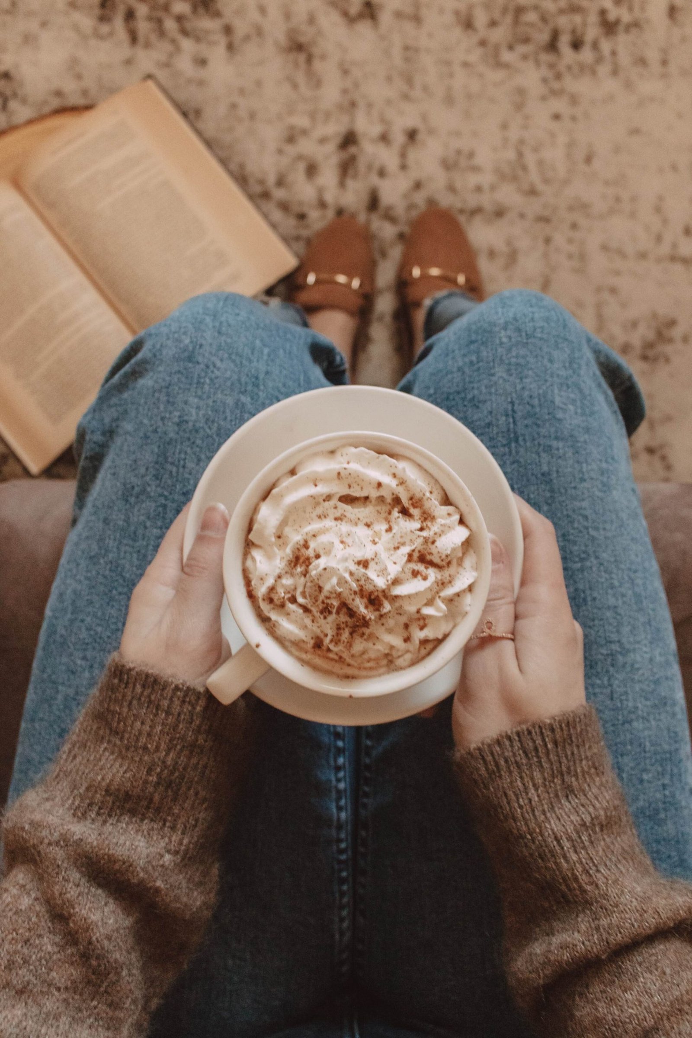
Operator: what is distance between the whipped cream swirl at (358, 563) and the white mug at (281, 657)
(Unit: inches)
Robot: 2.0 in
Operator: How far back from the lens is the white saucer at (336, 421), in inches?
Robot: 16.4 in
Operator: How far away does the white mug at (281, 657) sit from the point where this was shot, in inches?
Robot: 14.1 in
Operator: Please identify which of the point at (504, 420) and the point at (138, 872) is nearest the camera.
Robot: the point at (138, 872)
